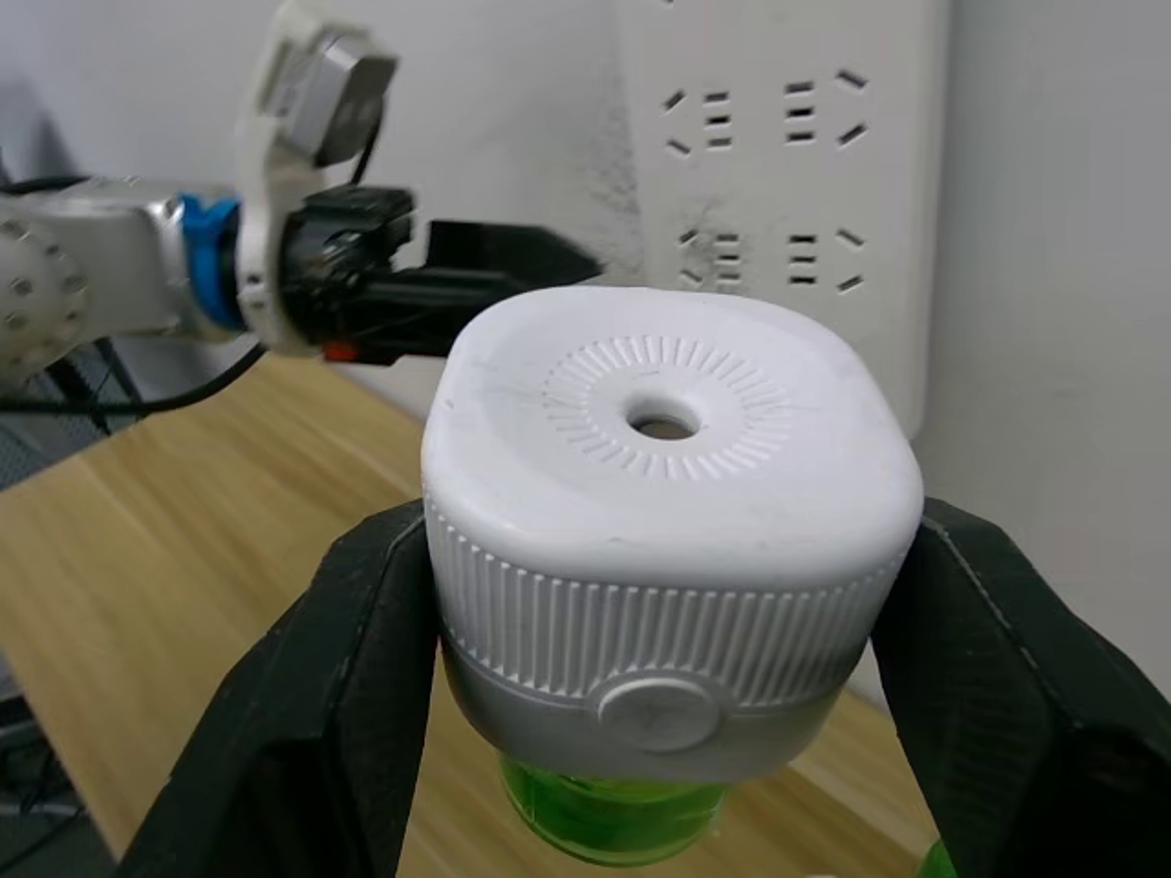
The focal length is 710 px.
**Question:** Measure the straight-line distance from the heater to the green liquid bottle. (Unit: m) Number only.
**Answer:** 0.056

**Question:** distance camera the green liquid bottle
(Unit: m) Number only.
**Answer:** 0.100

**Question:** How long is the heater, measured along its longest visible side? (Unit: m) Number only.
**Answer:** 0.083

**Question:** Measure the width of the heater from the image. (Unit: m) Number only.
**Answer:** 0.051

